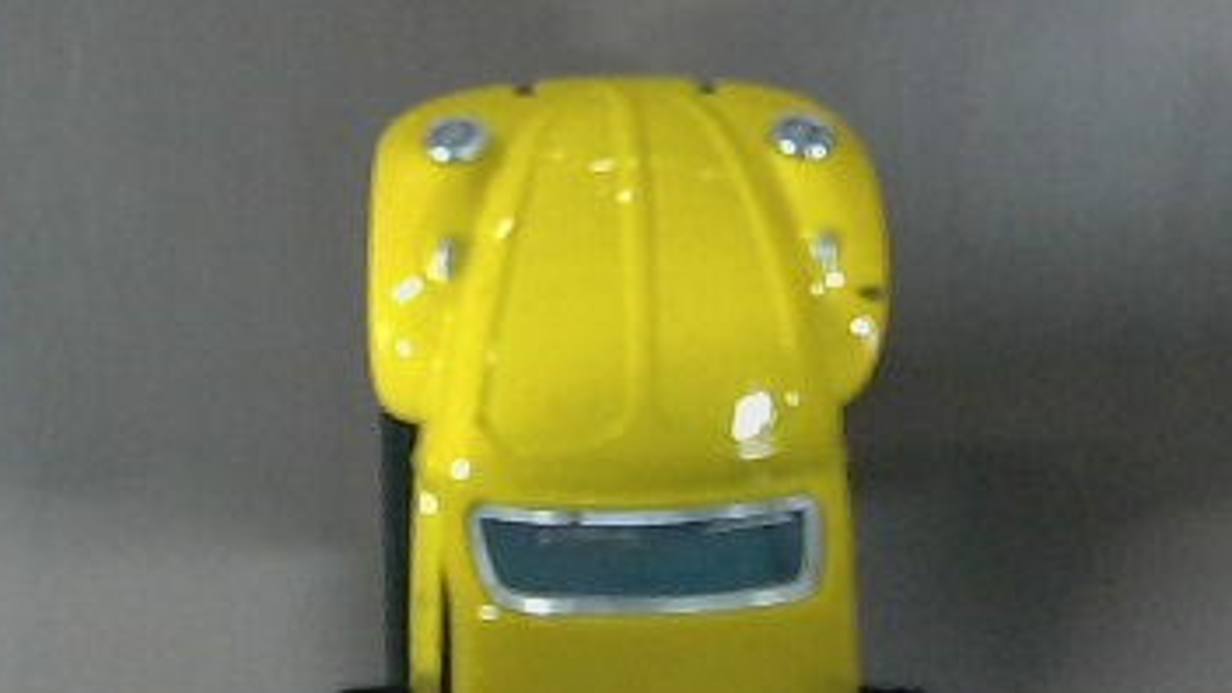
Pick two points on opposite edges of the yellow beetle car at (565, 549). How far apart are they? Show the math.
Actual size ≈ 3.9 cm
Edge pixels: (407, 549), (852, 549)
Size in the image = 852 - 407 = 445 px
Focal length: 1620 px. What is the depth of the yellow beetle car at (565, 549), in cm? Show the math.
Distance from the camera = focal length · actual size / size in the image = 1620 · 3.9 / 445 = 14.2 cm
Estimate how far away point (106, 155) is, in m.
0.207
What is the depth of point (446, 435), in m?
0.141
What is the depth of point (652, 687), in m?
0.137
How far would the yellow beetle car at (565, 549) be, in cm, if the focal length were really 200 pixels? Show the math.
Distance from the camera = focal length · actual size / size in the image = 200 · 3.9 / 445 = 1.8 cm
